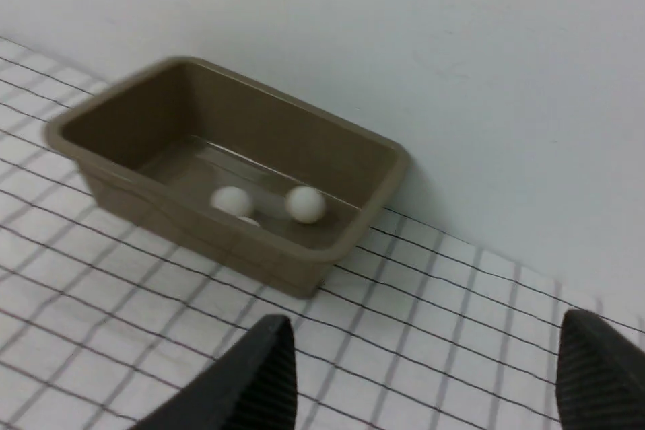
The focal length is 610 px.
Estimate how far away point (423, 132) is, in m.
0.673
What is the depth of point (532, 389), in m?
0.575
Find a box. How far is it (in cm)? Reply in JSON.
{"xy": [190, 131], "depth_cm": 74.0}
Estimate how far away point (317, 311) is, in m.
0.586
